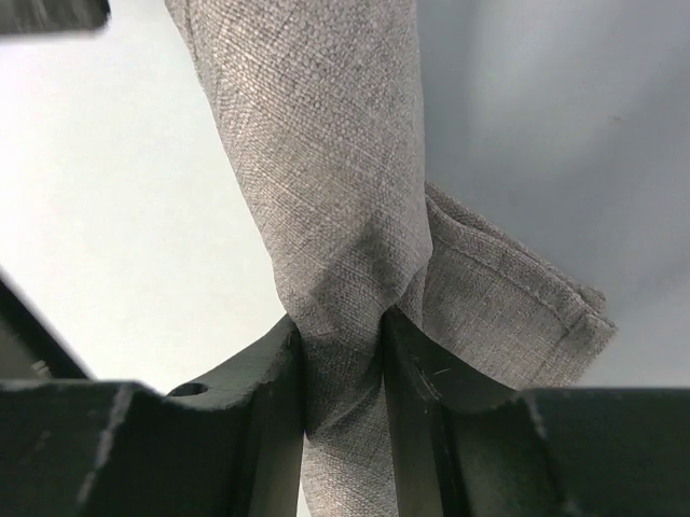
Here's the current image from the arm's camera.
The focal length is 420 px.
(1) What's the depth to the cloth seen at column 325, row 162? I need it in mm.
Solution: Around 102 mm.
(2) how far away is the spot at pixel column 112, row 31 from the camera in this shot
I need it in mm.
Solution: About 187 mm.
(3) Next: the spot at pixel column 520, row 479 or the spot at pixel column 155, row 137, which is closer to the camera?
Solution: It looks like the spot at pixel column 520, row 479 is nearer.
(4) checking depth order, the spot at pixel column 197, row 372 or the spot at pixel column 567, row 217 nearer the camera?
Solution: The spot at pixel column 567, row 217 sits closer.
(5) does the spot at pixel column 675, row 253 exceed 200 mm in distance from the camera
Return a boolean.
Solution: false
